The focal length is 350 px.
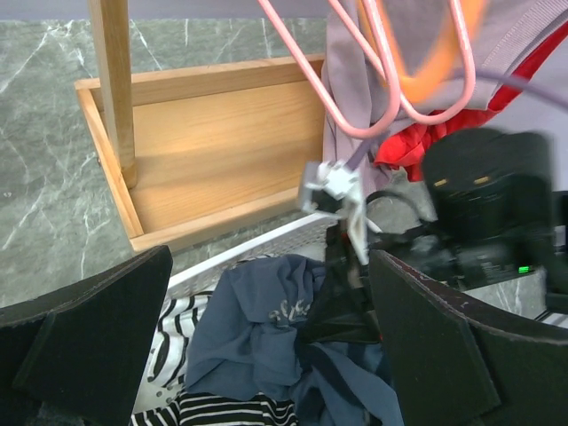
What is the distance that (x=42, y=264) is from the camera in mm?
383

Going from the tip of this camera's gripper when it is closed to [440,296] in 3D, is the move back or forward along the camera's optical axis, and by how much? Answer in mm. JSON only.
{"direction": "back", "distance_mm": 58}

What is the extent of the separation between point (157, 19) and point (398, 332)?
0.646 m

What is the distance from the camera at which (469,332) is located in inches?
2.71

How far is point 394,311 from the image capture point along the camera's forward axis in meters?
0.115

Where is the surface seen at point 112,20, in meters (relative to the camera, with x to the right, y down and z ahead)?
(-0.113, -0.129, 0.228)

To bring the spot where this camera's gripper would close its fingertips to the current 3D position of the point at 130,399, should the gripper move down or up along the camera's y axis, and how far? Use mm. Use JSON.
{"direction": "down", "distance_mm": 42}

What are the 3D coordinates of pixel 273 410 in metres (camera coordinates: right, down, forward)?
(-0.008, 0.169, 0.299)

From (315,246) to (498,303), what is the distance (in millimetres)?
350

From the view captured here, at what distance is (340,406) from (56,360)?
26.8 centimetres

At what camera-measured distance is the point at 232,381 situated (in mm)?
304

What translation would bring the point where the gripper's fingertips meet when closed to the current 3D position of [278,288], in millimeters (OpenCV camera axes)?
(1, 56, 201)

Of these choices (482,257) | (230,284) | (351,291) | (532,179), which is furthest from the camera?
(230,284)

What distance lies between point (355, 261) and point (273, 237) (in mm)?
149

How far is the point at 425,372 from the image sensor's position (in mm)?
90

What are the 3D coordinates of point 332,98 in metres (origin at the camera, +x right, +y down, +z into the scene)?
(0.067, -0.158, 0.468)

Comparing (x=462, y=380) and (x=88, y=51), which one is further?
(x=88, y=51)

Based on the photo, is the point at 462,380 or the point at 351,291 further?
the point at 351,291

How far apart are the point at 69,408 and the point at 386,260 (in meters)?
0.104

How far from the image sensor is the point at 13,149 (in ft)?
1.381

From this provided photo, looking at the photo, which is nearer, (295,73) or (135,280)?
(135,280)

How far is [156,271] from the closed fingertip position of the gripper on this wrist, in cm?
4.6

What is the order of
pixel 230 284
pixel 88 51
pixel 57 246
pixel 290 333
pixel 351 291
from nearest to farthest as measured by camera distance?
pixel 351 291
pixel 290 333
pixel 230 284
pixel 57 246
pixel 88 51

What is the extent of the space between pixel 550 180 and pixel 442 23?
10.66 inches

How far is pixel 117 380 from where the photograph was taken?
103 millimetres

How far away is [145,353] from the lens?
0.407ft

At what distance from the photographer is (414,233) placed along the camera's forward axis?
0.891ft
